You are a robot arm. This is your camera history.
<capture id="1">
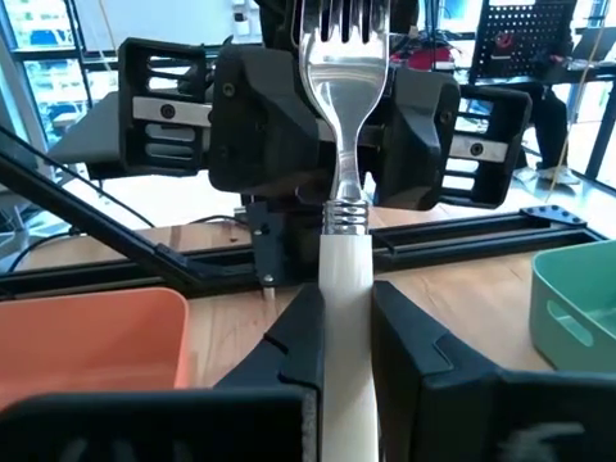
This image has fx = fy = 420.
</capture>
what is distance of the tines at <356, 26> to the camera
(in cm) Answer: It's roughly 11.2cm from the lens.
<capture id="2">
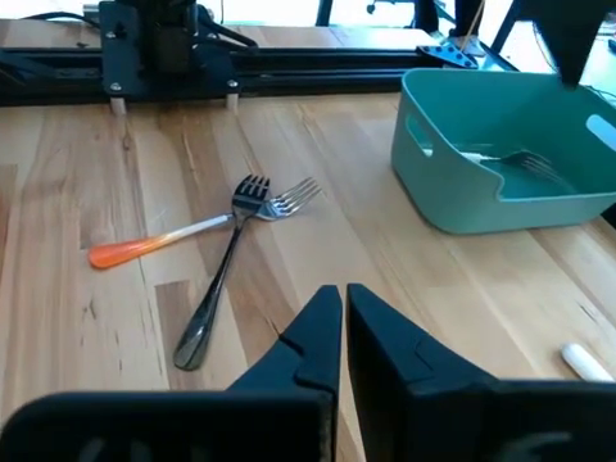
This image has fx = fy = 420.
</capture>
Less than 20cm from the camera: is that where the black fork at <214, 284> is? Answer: Nope
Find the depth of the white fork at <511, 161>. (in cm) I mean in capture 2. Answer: The camera is 43.2cm from the white fork at <511, 161>.
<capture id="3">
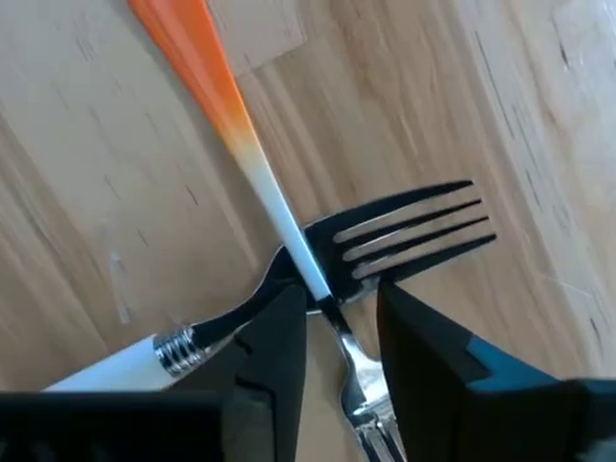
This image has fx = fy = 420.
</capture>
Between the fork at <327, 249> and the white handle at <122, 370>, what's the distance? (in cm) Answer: ~6.2cm
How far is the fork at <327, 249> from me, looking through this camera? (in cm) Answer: Close to 11.3cm.
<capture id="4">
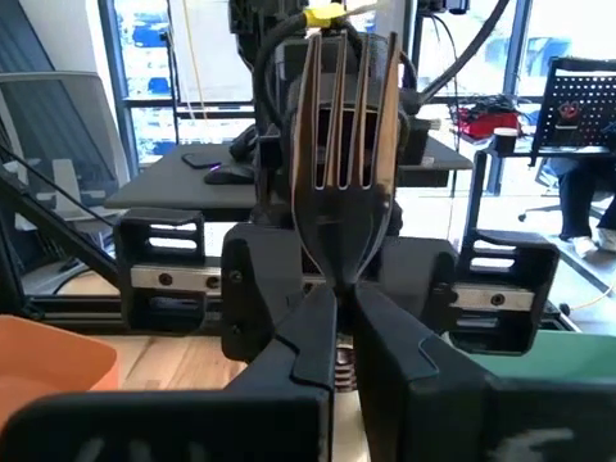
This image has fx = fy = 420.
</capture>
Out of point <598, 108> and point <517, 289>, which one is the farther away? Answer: That's point <598, 108>.
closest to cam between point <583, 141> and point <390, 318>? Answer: point <390, 318>
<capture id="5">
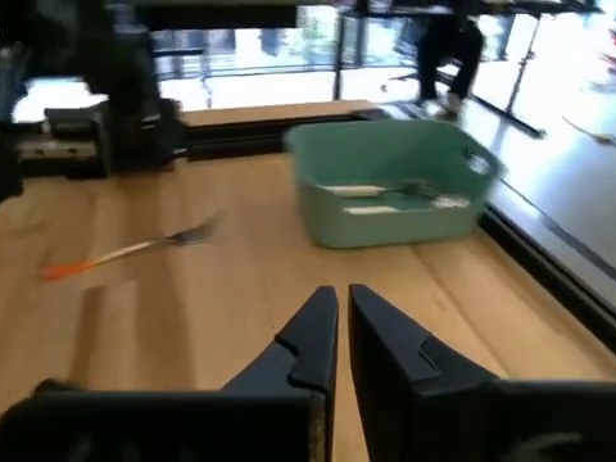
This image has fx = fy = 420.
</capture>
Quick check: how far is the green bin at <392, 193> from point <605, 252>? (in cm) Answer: About 185.3cm apart.
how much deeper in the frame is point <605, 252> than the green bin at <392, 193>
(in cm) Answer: By about 137.2cm.
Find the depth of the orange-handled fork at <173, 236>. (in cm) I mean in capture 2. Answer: Roughly 29.5cm.
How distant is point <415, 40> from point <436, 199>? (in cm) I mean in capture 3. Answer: They're about 4.3cm apart.
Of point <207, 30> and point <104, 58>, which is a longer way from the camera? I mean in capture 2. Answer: Point <207, 30> is farther.
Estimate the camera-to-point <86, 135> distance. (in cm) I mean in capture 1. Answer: Its depth is about 81.2cm.
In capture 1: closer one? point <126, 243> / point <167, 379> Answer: Point <167, 379> is the nearer one.
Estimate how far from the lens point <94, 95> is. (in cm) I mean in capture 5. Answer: Maybe 47.4cm.
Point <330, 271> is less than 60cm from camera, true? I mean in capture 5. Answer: Yep
